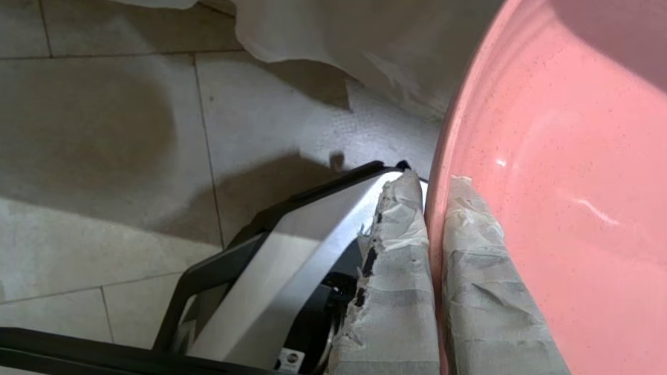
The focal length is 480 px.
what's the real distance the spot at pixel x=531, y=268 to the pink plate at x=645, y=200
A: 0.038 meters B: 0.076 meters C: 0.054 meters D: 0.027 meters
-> C
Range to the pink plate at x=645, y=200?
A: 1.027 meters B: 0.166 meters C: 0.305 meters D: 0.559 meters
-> B
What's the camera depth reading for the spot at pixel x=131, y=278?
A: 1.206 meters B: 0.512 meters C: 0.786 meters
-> C
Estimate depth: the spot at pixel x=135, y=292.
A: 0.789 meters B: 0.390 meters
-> A
